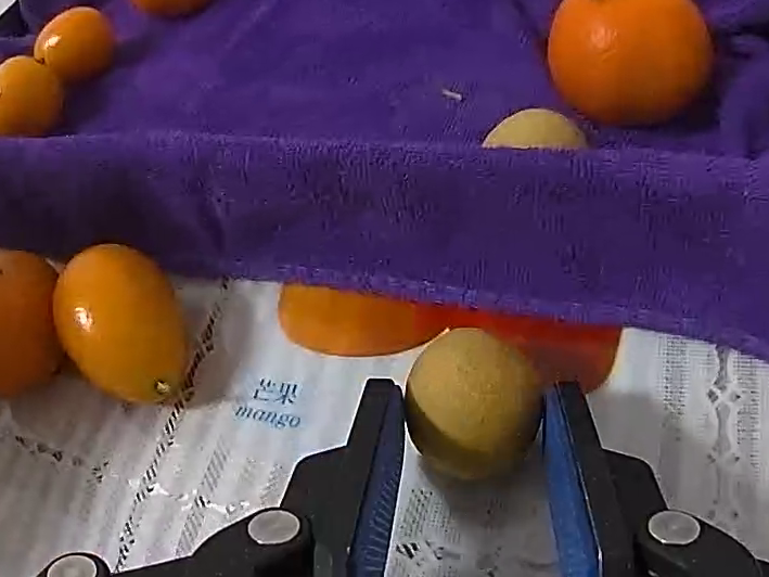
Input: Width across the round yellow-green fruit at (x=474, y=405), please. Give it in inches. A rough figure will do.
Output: roughly 1 inch
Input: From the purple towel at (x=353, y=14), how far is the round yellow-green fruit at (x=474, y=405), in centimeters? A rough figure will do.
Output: roughly 17 centimeters
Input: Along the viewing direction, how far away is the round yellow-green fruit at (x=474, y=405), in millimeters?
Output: roughly 108 millimeters
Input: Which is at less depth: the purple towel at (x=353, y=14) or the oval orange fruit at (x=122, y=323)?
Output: the oval orange fruit
